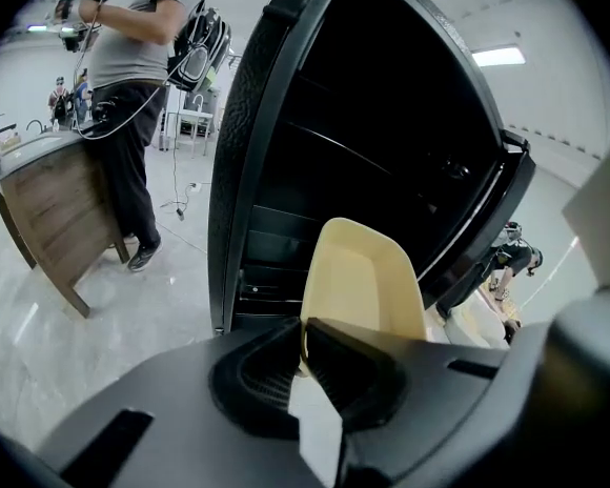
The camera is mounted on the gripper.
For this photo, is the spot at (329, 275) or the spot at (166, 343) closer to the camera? I'd say the spot at (329, 275).
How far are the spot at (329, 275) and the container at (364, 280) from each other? That's roughly 47mm.
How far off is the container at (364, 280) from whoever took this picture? Maybe 182mm.
